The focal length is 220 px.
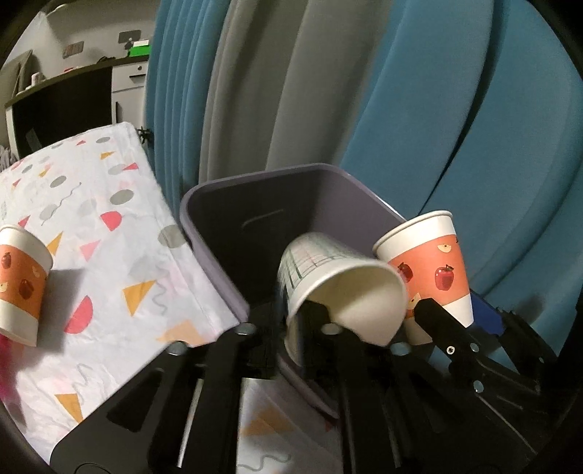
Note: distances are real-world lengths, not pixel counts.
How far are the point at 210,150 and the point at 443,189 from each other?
0.377 meters

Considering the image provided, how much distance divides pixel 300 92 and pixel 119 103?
3.830 feet

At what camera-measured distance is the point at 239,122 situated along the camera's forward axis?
33.8 centimetres

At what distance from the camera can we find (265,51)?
257 mm

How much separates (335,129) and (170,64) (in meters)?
0.641

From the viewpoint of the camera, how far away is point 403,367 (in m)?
0.056

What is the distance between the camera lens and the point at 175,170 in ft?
1.977

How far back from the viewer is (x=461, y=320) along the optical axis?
10.0 cm

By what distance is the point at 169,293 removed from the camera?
0.500 ft

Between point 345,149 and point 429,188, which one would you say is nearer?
point 429,188

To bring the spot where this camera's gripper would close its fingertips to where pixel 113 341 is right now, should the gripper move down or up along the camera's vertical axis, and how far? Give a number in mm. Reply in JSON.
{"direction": "down", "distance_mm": 45}

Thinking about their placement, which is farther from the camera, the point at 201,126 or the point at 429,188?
the point at 201,126

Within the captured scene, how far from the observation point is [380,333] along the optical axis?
0.118 metres

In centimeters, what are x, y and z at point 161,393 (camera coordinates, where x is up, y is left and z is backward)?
(-4.7, 3.7, -4.3)

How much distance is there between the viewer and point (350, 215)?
30.3 cm

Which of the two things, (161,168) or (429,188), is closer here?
(429,188)

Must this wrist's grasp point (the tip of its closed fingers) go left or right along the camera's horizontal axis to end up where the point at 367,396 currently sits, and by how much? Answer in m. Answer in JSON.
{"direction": "right", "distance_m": 0.022}

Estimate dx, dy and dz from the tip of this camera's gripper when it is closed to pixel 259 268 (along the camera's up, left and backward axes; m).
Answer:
(-0.021, 0.044, -0.202)

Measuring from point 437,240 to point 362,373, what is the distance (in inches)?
4.15

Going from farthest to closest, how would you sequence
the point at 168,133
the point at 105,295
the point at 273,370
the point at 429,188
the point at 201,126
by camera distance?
the point at 168,133 → the point at 201,126 → the point at 429,188 → the point at 105,295 → the point at 273,370

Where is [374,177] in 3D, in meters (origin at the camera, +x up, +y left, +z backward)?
(0.072, -0.114, -0.274)

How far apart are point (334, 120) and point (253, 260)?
0.231 meters

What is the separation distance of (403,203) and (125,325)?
317mm

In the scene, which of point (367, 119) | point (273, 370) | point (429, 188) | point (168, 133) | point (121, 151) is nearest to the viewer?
point (273, 370)

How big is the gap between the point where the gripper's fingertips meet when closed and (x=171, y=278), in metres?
0.102

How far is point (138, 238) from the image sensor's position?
17.8 centimetres

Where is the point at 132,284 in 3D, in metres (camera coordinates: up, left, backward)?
(-0.043, 0.128, -0.146)
